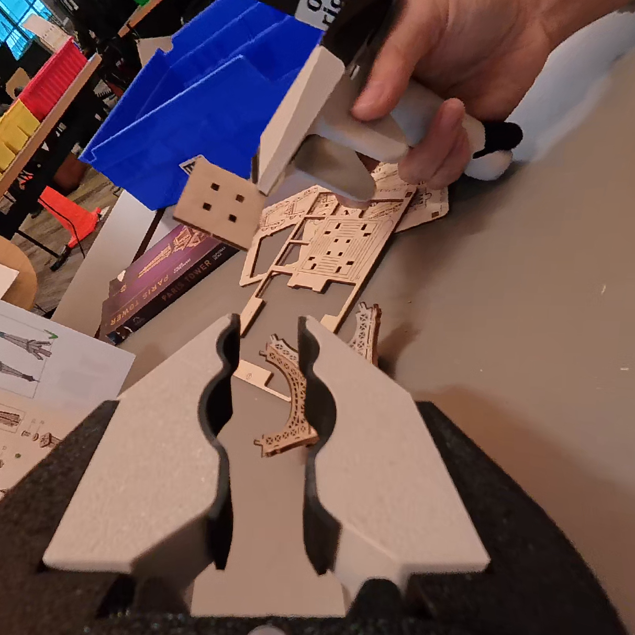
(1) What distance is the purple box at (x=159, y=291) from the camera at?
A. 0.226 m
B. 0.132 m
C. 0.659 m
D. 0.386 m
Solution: D
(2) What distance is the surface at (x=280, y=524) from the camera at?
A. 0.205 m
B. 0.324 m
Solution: A
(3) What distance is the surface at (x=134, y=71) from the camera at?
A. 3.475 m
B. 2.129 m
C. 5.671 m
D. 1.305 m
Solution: A
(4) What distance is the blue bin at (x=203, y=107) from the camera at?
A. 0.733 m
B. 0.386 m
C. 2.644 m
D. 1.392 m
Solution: B
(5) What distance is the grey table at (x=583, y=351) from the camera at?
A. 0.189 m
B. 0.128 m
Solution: A
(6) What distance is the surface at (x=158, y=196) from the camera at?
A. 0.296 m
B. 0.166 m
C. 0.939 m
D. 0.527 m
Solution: D
